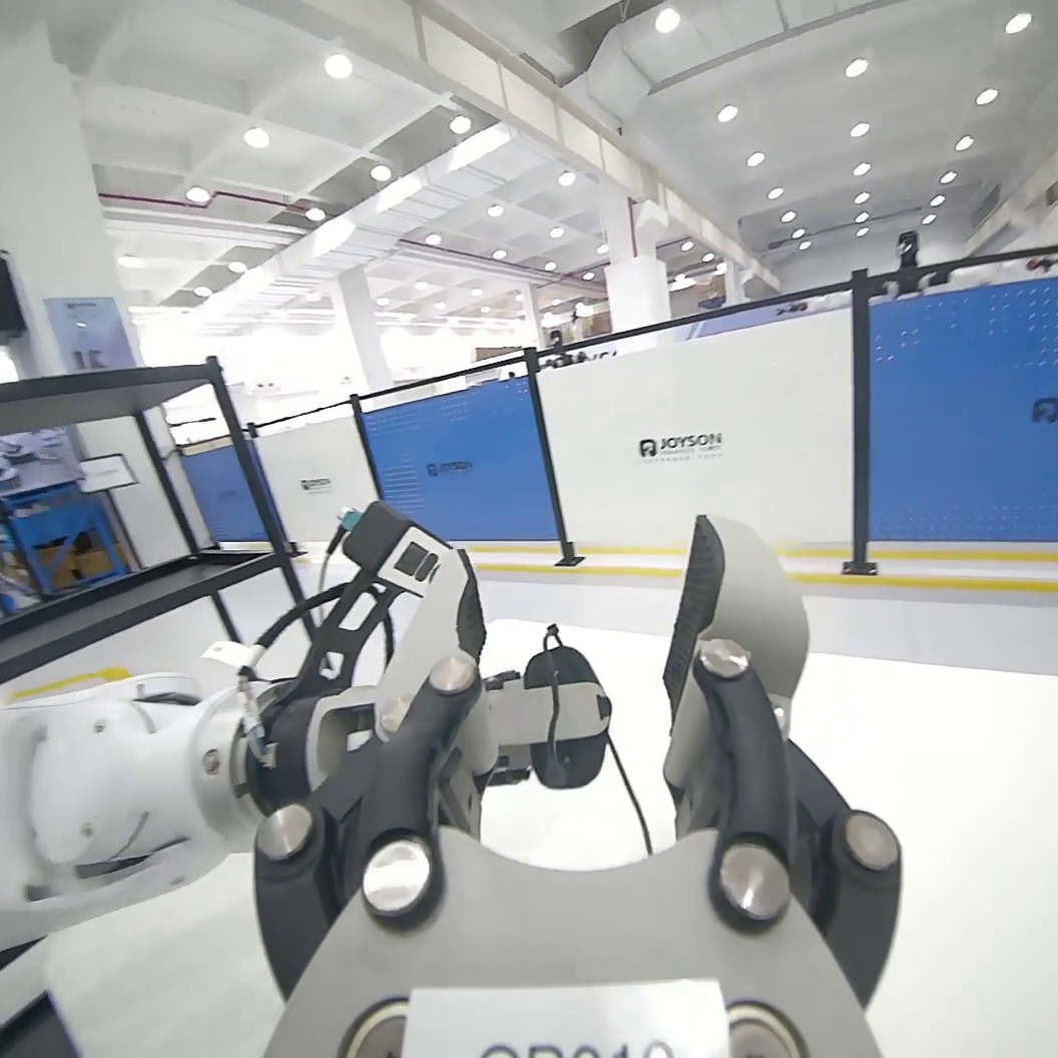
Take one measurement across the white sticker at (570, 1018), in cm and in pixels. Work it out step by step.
Actual size ≈ 3.1 cm
Edges: (409, 1018), (726, 1018)
Size in the image = 726 - 409 = 317 px
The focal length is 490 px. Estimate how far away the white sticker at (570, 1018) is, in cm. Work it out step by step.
Depth = focal length · actual size / size in the image = 490 · 3.1 / 317 = 4.8 cm
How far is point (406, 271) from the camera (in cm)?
556.8
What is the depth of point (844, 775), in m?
0.39
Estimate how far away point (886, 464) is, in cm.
190.6
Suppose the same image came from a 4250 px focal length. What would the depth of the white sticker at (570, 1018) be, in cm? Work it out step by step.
Depth = focal length · actual size / size in the image = 4250 · 3.1 / 317 = 41.6 cm
